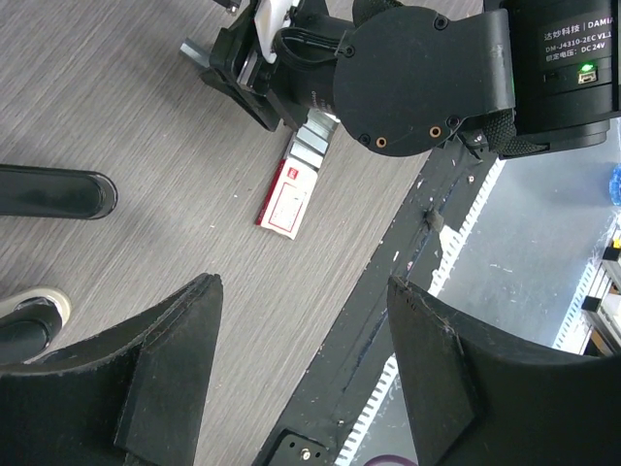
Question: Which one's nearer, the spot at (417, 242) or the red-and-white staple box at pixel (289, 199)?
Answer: red-and-white staple box at pixel (289, 199)

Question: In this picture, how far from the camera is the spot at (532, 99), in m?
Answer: 0.190

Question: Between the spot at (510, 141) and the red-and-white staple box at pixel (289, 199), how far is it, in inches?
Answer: 8.1

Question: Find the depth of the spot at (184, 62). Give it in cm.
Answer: 31.3

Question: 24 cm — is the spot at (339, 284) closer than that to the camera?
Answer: no

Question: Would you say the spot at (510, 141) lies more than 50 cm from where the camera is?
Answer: no

